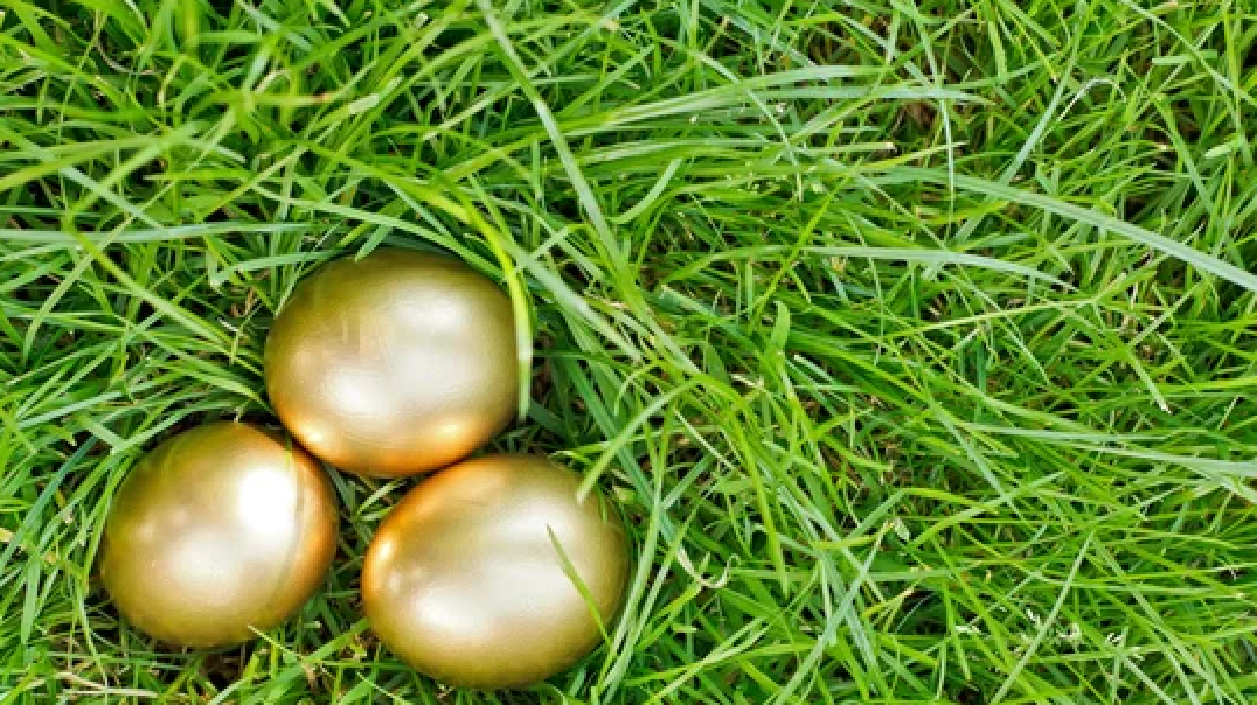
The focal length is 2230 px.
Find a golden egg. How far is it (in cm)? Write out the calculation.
Position in the image: (496, 573)
Edge pixels: (365, 603), (627, 542)
Span in pixels = sqrt((627 - 365)^2 + (603 - 542)^2) = 269 px
Physical span: about 5.1 cm
Distance = focal length * physical span / span in pixels = 2230 * 5.1 / 269 = 42.3 cm
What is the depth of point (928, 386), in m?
0.450
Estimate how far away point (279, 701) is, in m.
0.450
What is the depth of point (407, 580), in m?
0.422
